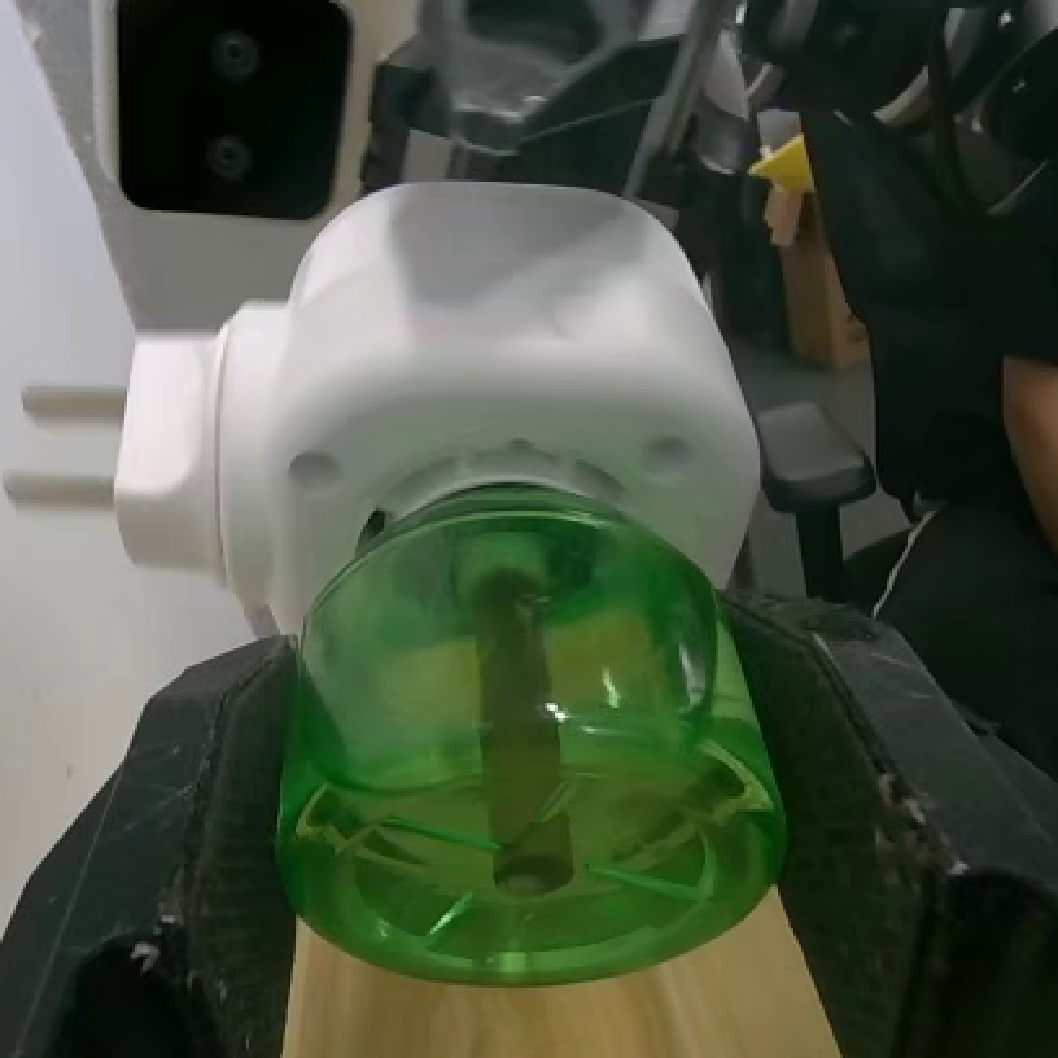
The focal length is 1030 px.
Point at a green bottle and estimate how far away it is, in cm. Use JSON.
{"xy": [530, 789], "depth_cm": 8.2}
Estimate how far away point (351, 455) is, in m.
0.105
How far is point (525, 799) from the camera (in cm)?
8.3
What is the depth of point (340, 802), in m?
0.082
